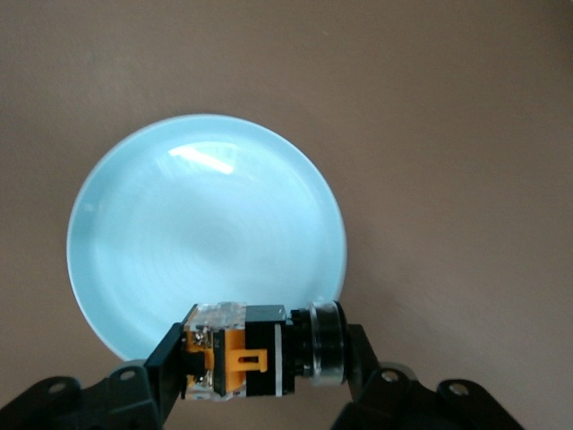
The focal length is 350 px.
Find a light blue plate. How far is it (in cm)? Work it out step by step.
Pixel: (203, 210)
Edge pixels: (68, 265), (326, 185)
Size in pixels = sqrt((326 - 68)**2 + (265 - 185)**2) = 270 px
Real size ~ 17.8 cm
Distance = focal length * real size / size in pixels = 350 * 17.8 / 270 = 23.1 cm
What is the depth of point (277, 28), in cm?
24.4
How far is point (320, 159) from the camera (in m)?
0.254
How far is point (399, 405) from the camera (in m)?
0.098
